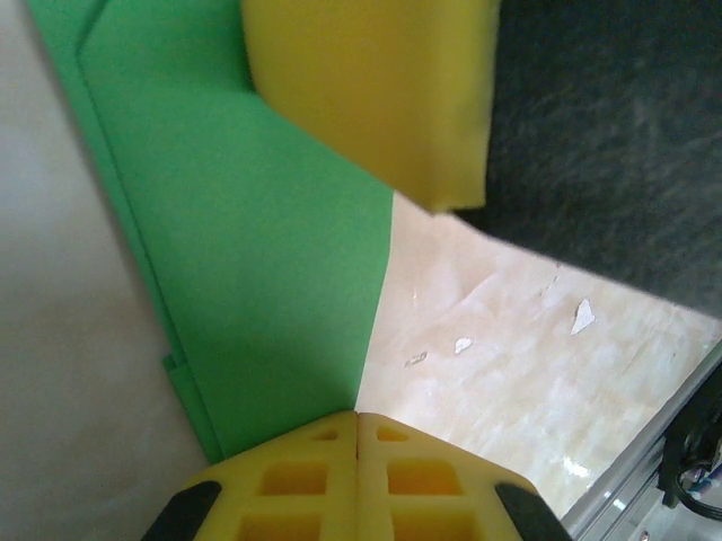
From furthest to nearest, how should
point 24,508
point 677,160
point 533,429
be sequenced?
point 533,429 → point 24,508 → point 677,160

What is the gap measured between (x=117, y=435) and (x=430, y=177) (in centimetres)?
5.9

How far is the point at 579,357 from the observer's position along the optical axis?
0.518 feet

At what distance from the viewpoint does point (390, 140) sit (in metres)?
0.043

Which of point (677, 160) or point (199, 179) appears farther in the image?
point (199, 179)

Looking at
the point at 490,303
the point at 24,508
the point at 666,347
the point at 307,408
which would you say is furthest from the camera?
the point at 666,347

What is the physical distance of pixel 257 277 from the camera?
7.1cm

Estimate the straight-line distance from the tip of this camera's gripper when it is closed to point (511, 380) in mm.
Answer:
61

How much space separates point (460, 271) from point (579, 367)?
0.283ft

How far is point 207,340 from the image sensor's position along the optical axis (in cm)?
6.9

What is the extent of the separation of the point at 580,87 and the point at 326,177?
44 mm

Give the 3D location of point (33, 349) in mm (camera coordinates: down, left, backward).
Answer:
(10, 41, -57)

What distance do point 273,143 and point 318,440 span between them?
51 millimetres

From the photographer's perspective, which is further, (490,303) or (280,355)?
(490,303)

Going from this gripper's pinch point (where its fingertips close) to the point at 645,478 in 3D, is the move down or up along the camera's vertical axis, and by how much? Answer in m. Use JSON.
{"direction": "down", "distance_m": 0.086}

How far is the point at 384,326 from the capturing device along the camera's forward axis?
0.308 ft

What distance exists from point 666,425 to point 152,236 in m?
0.305

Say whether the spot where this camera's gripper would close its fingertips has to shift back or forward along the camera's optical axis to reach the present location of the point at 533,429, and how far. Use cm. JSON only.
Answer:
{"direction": "forward", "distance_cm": 5.6}

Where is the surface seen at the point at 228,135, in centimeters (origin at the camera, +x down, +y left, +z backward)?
(-1.9, 1.7, -6.2)

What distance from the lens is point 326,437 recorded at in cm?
8.1

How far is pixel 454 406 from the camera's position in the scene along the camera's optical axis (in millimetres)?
118

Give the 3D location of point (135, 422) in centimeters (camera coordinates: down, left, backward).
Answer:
(2.3, 3.3, -6.7)

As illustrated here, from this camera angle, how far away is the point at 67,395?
0.060m

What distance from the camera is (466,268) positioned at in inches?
4.16

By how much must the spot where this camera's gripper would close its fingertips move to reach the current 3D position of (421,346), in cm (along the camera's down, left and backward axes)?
(-1.8, -1.5, -0.9)

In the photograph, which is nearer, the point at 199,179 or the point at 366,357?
the point at 199,179

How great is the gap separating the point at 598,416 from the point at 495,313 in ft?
0.344
